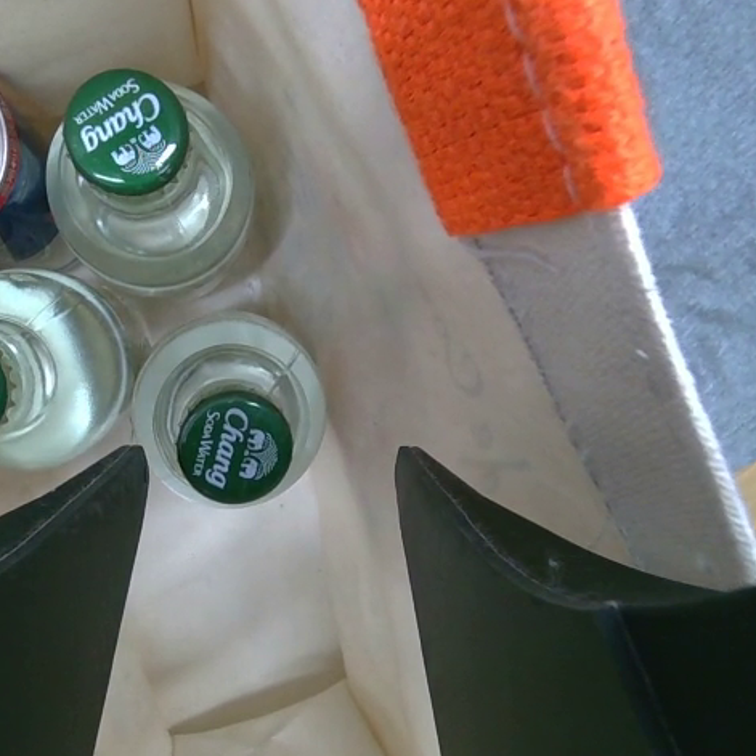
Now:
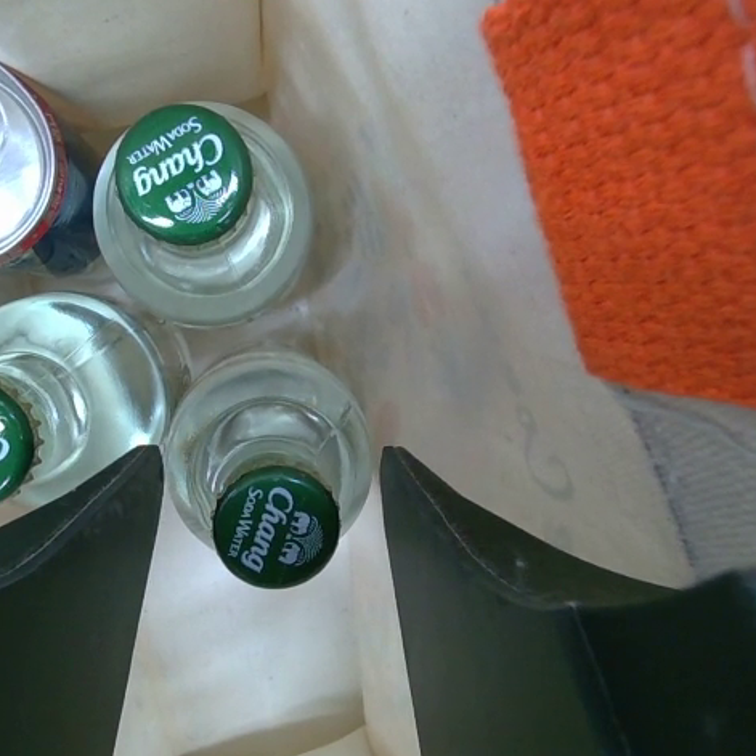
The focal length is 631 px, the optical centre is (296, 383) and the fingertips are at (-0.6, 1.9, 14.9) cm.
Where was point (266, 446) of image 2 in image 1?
[223, 382]
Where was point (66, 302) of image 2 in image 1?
[27, 273]
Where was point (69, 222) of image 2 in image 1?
[24, 201]
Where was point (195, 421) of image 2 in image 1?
[156, 374]
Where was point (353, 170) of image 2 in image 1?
[284, 136]
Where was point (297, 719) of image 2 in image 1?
[282, 679]
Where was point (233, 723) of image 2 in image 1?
[221, 689]
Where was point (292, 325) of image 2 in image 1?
[247, 301]
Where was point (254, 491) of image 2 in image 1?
[212, 414]
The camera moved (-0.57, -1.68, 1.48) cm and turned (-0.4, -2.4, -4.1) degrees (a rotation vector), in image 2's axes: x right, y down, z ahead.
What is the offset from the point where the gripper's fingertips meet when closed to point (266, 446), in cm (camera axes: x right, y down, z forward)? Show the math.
Same point in image 1: (223, 382)
Lens distortion: small
Corrected for the turn = (223, 382) rotated by (0.4, 2.4, 4.1) degrees = (250, 373)
Disparity in y = 373 - 446 = -73 px
Pixels from centre = 373 - 383 = -10 px
Depth = (focal length * move down - pixels from centre * move ahead) / disparity = (631 * (-1.68) - (-10) * 1.48) / (-73) = (-1060.08 - (-14.8)) / (-73) = -1045.28 / (-73) = 14.3 cm
Right of the camera = (x - centre x) * depth / focal length = (266 - 296) * 14.3 / 631 = -0.7 cm
Down from the camera = (y - centre y) * depth / focal length = (446 - 383) * 14.3 / 631 = 1.4 cm
Offset = (right, down, depth) - fingertips = (-0.7, 1.4, 14.3) - (-0.6, 1.9, 14.9) = (-0.1, -0.5, -0.6) cm
Is that point where the fingertips would close? yes
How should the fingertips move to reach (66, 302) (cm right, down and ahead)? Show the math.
Same point in image 1: (27, 273)
Lens distortion: small
Corrected for the turn = (27, 273) rotated by (0.4, 2.4, 4.1) degrees = (66, 253)
Disparity in y = 253 - 302 = -49 px
Pixels from centre = 253 - 383 = -130 px
Depth = (focal length * move down - pixels from centre * move ahead) / disparity = (631 * (-1.68) - (-130) * 1.48) / (-49) = (-1060.08 - (-192.4)) / (-49) = -867.68 / (-49) = 17.7 cm
Right of the camera = (x - centre x) * depth / focal length = (66 - 296) * 17.7 / 631 = -6.5 cm
Down from the camera = (y - centre y) * depth / focal length = (302 - 383) * 17.7 / 631 = -2.3 cm
Offset = (right, down, depth) - fingertips = (-6.5, -2.3, 17.7) - (-0.6, 1.9, 14.9) = (-5.9, -4.2, 2.8) cm
Is that point where the fingertips would close? no
